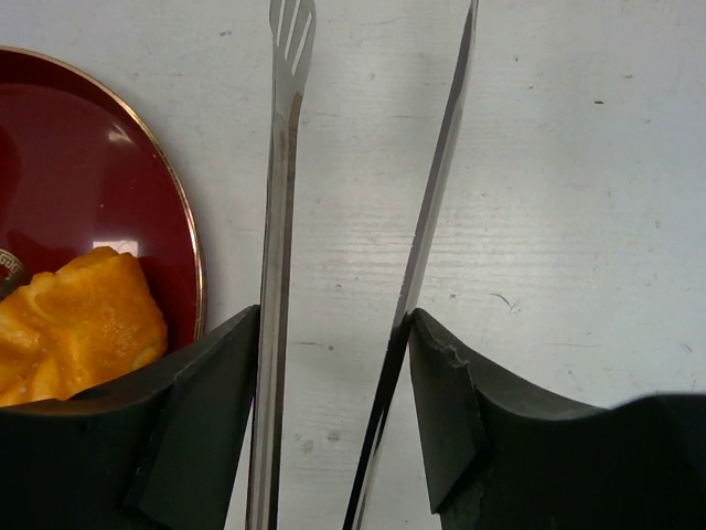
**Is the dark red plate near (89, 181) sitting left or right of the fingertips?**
Left.

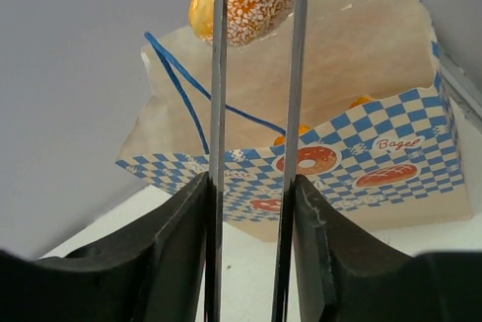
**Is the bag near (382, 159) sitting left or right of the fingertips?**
Right.

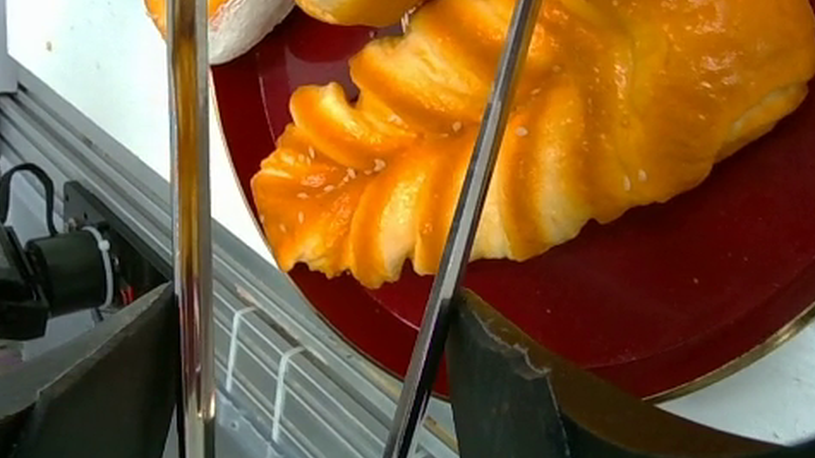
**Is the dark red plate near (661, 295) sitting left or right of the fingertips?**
Right.

